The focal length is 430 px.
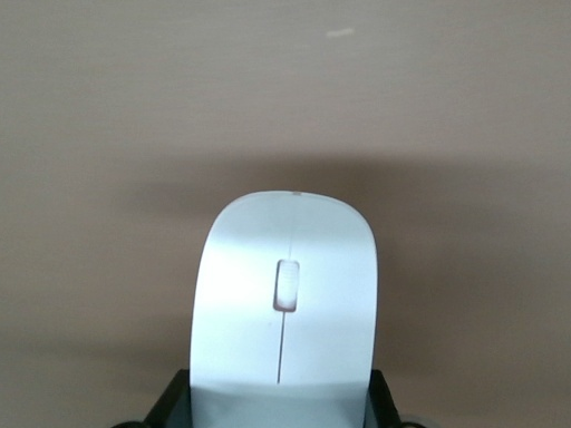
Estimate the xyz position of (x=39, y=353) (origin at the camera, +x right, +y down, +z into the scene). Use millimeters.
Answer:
(-130, 74, 230)

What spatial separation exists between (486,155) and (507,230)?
1.47 inches

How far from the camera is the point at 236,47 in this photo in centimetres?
18.8

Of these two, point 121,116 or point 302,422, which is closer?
point 302,422

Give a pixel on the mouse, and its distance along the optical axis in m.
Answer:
(283, 334), 0.133 m

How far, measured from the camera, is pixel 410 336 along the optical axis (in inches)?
8.40

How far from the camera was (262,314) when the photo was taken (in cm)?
13.4

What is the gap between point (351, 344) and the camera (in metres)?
0.13

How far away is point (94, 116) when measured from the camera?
199 millimetres

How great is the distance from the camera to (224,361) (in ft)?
0.44

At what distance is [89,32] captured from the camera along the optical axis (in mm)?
191

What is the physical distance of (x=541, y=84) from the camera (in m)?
0.18

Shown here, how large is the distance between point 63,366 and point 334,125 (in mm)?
188

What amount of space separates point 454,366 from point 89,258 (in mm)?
191

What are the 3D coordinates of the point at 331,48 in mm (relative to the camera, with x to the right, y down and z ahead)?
(20, -70, 185)

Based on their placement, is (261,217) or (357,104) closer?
(261,217)

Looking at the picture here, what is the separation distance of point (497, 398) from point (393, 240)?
0.344ft

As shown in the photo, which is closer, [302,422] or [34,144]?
[302,422]
